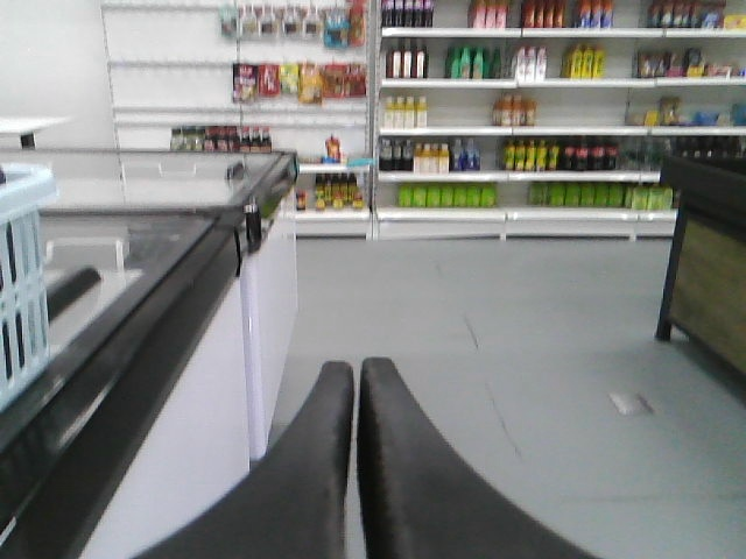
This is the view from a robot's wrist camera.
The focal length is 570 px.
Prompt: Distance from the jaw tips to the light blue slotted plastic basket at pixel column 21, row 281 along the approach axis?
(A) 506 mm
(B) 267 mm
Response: B

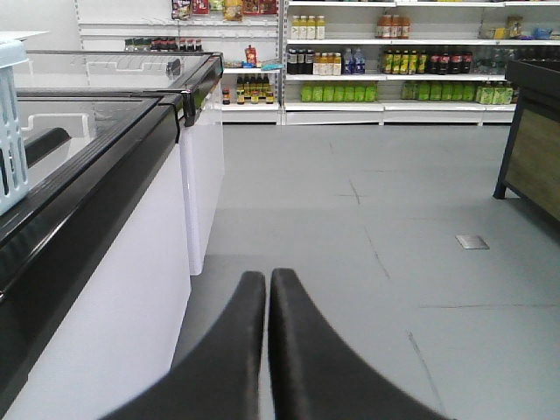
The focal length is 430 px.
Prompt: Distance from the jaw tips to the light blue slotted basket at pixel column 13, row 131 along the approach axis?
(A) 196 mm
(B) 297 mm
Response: B

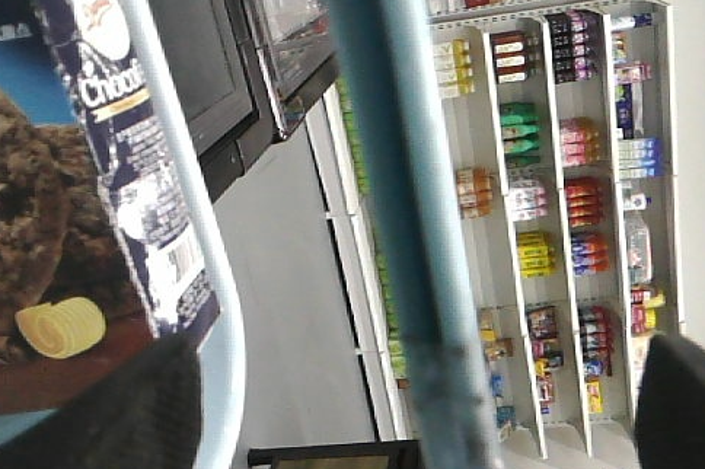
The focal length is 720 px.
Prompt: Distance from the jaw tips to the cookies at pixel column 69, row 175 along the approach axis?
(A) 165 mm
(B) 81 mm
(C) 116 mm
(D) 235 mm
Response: B

